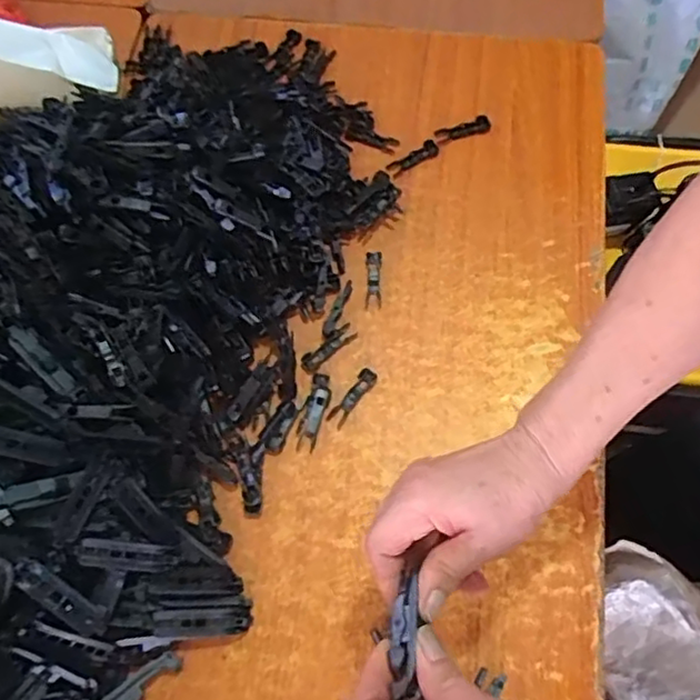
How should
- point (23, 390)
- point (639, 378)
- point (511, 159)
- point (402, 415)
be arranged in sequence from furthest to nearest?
1. point (511, 159)
2. point (402, 415)
3. point (23, 390)
4. point (639, 378)

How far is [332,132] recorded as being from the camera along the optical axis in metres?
0.65

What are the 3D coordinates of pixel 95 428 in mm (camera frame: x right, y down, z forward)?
(-190, 58, 497)

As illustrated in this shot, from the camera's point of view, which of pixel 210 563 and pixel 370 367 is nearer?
pixel 210 563

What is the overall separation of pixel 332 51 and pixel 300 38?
0.04 meters

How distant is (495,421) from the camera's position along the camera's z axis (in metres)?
0.55

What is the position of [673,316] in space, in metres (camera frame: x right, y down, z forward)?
(0.170, -0.018, 0.350)

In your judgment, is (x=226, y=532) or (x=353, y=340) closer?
(x=226, y=532)

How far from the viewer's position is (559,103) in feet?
2.20

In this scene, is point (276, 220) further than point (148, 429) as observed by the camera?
Yes

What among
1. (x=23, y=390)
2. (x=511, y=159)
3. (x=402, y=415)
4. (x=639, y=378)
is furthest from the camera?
(x=511, y=159)

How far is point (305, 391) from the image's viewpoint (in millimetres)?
566

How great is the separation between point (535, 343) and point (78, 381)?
372 mm

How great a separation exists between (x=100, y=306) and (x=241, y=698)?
1.018 ft

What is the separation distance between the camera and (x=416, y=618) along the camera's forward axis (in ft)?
1.22

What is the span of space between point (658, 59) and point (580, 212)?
27.77 inches

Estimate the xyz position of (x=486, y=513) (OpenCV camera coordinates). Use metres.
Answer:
(0.074, 0.089, 0.362)

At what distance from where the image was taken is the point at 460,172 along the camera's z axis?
64.9 cm

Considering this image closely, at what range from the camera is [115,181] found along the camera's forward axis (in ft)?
1.76

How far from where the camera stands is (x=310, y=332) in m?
0.59

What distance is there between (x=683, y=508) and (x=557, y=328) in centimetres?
20.5

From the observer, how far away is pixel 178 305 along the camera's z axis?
0.54 m

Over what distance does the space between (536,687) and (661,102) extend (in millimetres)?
1086
